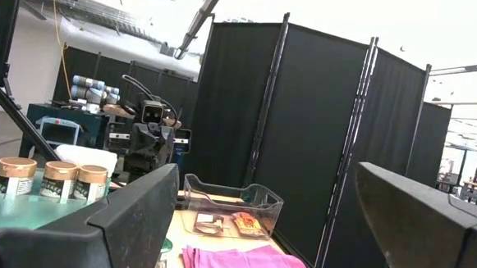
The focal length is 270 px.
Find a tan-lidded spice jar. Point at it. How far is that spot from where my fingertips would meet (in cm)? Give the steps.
Where the fingertips would meet: pixel (264, 174), depth ≈ 10.9 cm
Tan-lidded spice jar: pixel (16, 168), depth ≈ 49.1 cm
Ahead = object depth - fingertip depth = 49.1 - 10.9 = 38.2 cm
Right of the fingertips ≈ -42.4 cm
Down from the fingertips ≈ 5.4 cm
Straight-line distance = √(ahead² + right² + down²) = √(38.2² + (-42.4)² + 5.4²) = 57.3 cm
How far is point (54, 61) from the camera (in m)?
4.435
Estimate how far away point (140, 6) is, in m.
4.058
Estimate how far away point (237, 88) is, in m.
1.631
